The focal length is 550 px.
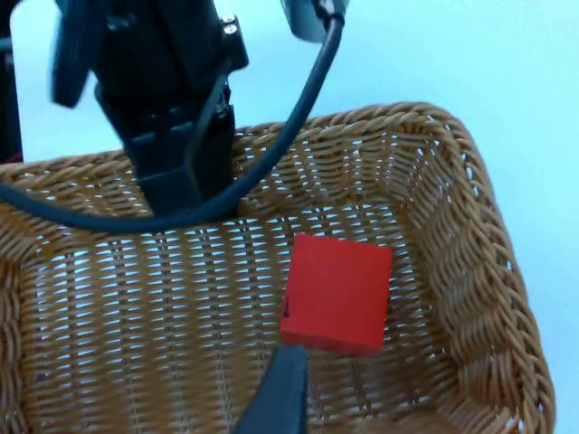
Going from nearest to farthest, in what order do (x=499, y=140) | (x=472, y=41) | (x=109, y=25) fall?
(x=109, y=25) → (x=499, y=140) → (x=472, y=41)

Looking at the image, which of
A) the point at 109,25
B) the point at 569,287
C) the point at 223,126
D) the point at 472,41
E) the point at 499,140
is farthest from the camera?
the point at 472,41

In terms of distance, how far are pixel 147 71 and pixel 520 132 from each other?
1.154 ft

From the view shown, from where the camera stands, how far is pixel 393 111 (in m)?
0.34

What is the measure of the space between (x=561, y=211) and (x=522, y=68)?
5.71 inches

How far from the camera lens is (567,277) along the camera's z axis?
0.42 metres

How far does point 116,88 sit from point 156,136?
0.103ft

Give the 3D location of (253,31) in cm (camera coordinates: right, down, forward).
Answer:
(-3.3, -19.3, 53.0)

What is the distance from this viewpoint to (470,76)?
49.9cm

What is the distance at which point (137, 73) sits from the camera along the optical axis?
23.9 centimetres

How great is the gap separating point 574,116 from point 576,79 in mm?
42

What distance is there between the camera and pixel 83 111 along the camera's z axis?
0.50m

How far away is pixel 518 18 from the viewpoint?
0.53 metres

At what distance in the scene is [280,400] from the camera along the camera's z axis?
9.0cm

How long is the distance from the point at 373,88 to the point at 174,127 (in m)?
0.29

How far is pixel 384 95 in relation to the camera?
48.7 centimetres

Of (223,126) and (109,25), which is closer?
(109,25)

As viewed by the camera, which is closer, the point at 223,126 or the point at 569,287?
the point at 223,126

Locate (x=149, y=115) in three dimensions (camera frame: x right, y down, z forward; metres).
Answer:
(-0.060, -0.051, 0.241)

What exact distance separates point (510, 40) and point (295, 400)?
0.52m

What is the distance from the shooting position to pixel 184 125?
23.8 centimetres

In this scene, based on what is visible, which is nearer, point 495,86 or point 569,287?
point 569,287

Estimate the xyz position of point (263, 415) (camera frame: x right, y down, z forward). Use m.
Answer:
(-0.004, 0.028, 0.085)
